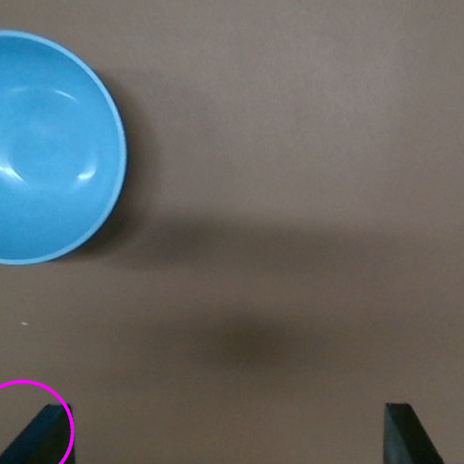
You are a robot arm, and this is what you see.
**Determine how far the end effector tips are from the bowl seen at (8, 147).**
About 0.258 m

